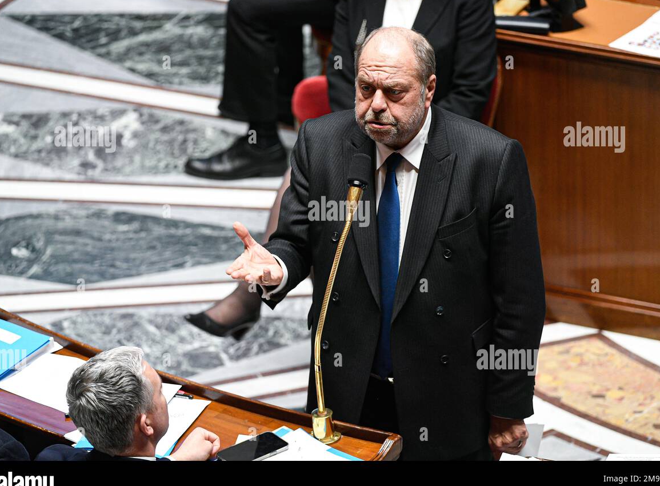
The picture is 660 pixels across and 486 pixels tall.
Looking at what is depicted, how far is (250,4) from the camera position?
34.5 ft

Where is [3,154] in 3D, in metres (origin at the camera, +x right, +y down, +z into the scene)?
(-1.84, -0.50, 11.44)

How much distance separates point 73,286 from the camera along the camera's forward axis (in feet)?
31.4

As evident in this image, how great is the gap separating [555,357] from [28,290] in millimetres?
2561

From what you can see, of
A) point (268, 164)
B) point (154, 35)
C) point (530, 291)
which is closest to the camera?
point (530, 291)

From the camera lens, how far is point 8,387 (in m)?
5.55

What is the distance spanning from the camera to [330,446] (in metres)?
4.83

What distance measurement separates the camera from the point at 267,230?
28.6 ft

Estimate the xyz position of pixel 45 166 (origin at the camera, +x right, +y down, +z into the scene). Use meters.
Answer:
(-1.58, -0.42, 11.30)

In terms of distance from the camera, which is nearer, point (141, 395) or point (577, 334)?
point (141, 395)

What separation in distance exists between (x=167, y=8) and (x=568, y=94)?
20.0 ft

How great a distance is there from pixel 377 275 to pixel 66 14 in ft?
29.5

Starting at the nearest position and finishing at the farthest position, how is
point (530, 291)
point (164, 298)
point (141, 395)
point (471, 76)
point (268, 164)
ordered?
point (141, 395)
point (530, 291)
point (471, 76)
point (164, 298)
point (268, 164)

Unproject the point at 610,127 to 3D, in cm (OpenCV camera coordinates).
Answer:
(116, -48, 841)

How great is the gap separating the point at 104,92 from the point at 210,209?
2044 millimetres

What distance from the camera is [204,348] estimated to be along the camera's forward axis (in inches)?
348

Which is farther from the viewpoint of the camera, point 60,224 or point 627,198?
point 60,224

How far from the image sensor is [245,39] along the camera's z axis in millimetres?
10695

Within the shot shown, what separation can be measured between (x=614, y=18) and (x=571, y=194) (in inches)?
31.6

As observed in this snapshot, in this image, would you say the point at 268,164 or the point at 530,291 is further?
the point at 268,164

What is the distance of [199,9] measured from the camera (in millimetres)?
14141

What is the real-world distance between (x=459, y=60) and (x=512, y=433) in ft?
8.96

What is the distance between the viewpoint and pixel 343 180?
17.4 feet
